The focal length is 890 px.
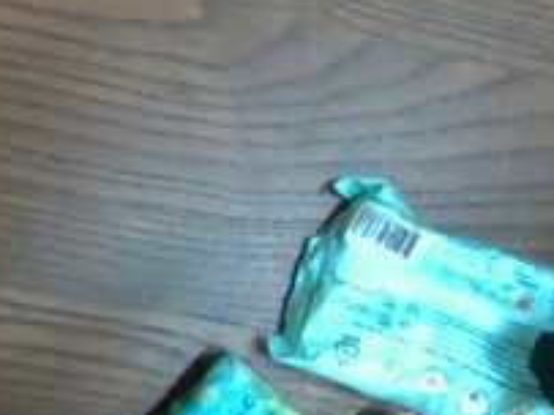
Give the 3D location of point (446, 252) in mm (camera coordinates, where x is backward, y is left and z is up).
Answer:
(-331, -62, -17)

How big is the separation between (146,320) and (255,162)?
2.90 inches

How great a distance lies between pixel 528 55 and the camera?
1.228ft

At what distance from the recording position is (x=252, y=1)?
1.147 ft

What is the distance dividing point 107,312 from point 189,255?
3.8cm

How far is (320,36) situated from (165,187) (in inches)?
3.39

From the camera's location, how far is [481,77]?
0.37 m

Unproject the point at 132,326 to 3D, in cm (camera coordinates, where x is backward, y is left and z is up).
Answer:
(-33.0, 5.5, -4.5)

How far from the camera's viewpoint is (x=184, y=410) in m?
0.31

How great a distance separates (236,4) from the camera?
348mm

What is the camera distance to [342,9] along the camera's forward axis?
35.8 centimetres

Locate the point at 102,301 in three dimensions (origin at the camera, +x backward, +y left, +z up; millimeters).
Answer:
(-328, 66, -35)

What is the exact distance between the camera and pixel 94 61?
0.33 m

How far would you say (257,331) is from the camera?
340 millimetres

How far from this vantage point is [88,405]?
32.4 centimetres

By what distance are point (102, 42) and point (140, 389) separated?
13.1 cm

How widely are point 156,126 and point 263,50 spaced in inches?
2.04

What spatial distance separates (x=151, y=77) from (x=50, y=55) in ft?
0.13
